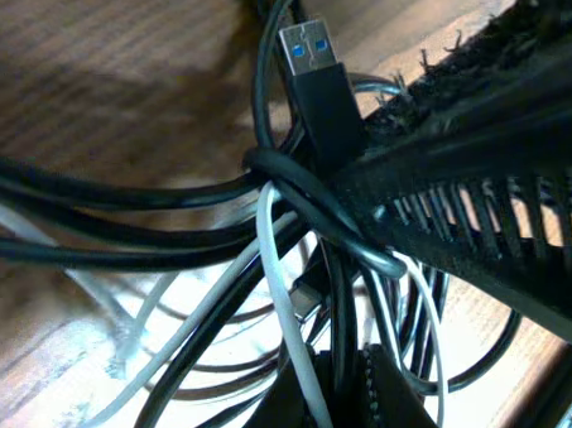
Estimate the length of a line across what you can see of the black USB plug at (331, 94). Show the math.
Physical span ≈ 1.5 cm
Opposite edges: (297, 105), (351, 88)
Span in pixels = sqrt((351 - 297)^2 + (105 - 88)^2) = 57 px
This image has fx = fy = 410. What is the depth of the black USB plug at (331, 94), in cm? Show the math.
Distance from the camera = focal length * physical span / span in pixels = 410 * 1.5 / 57 = 10.8 cm
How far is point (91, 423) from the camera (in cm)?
12.5
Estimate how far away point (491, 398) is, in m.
0.227
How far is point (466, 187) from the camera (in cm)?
6.8
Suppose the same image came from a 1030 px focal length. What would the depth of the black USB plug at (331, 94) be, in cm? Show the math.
Distance from the camera = focal length * physical span / span in pixels = 1030 * 1.5 / 57 = 27.1 cm
